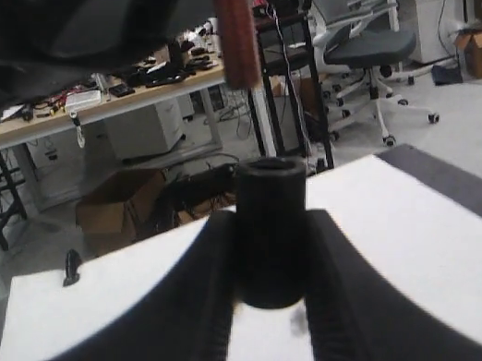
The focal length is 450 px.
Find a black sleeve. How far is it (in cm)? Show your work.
Position in the image: (269, 232)
Edge pixels: (270, 157), (270, 308)
Span in pixels = 308 - 157 = 151 px
Physical span ≈ 3.6 cm
Distance = focal length · physical span / span in pixels = 450 · 3.6 / 151 = 10.7 cm
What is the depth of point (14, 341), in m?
0.554
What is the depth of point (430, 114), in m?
2.691
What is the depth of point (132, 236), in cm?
202.7
